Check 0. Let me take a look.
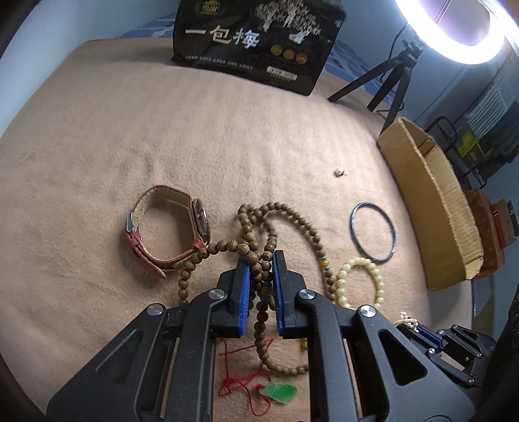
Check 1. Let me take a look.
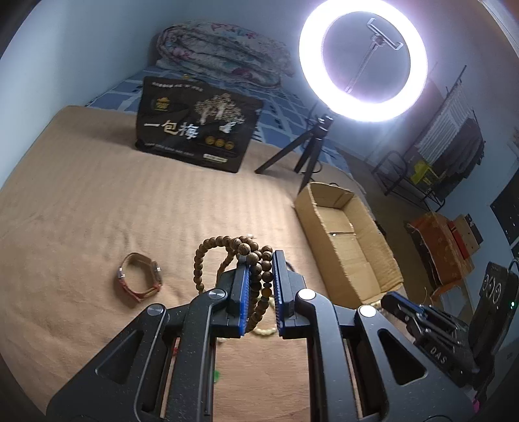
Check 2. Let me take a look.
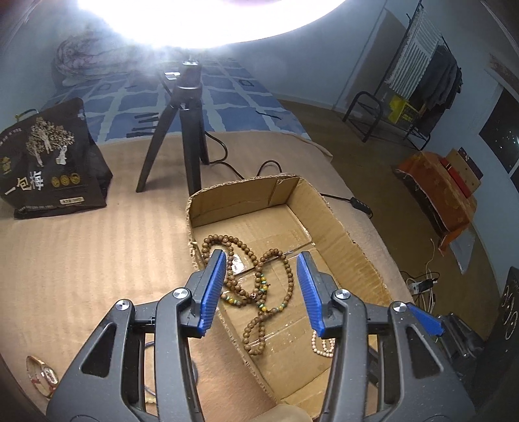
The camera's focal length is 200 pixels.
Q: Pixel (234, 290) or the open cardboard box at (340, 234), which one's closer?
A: pixel (234, 290)
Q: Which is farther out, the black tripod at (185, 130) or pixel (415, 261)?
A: pixel (415, 261)
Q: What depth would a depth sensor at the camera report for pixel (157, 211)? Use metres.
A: 0.257
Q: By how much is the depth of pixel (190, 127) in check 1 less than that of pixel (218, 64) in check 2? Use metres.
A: 0.522
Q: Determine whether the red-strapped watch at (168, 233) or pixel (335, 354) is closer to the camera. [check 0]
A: pixel (335, 354)
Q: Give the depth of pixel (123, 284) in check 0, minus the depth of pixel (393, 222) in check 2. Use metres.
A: -0.846
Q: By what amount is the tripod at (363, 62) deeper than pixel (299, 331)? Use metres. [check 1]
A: 0.192
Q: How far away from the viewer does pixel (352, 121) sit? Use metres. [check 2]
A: 1.740
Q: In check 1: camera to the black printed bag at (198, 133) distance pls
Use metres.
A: 0.361
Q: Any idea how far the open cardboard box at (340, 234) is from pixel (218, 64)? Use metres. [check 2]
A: 1.070
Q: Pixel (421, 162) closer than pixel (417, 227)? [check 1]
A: No.
